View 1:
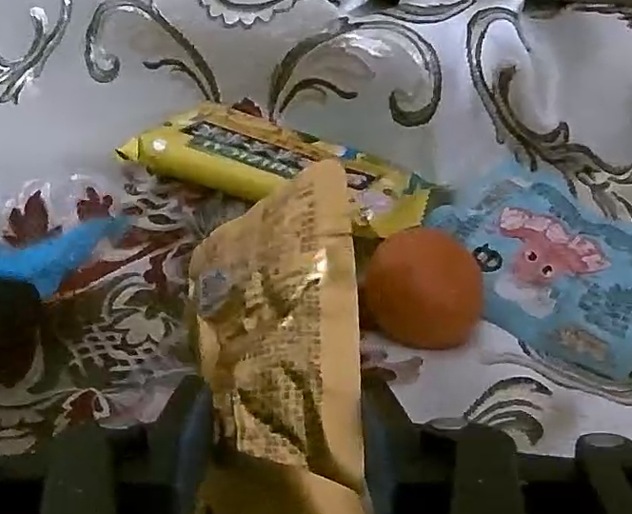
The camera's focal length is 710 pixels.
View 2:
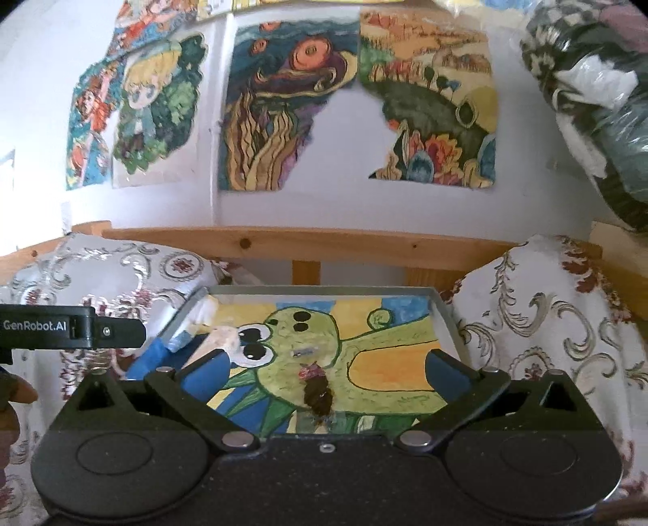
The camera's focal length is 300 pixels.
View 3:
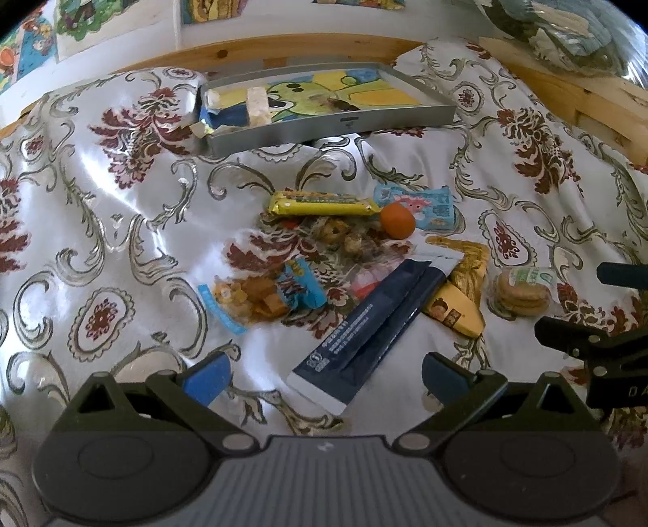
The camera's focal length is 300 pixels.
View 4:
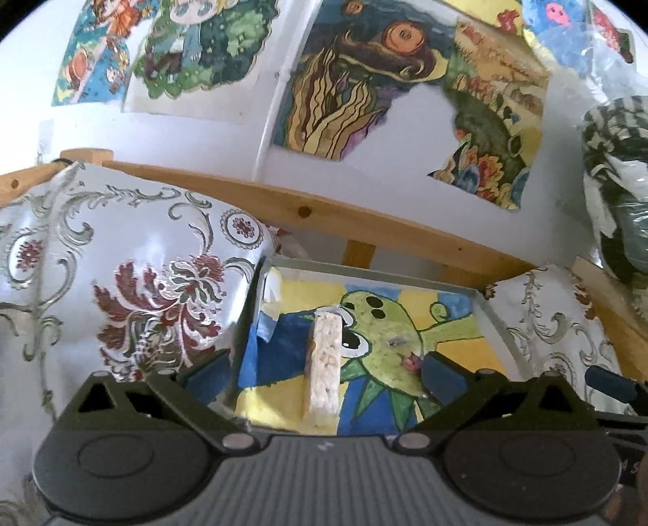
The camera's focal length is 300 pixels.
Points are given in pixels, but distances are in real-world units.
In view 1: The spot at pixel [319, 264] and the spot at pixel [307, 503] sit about 4.7 cm from each other.
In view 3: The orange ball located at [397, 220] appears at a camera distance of 26.9 cm.
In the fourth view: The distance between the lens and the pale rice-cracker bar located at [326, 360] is 27.4 cm.
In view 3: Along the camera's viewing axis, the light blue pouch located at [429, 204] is 30.0 cm out.
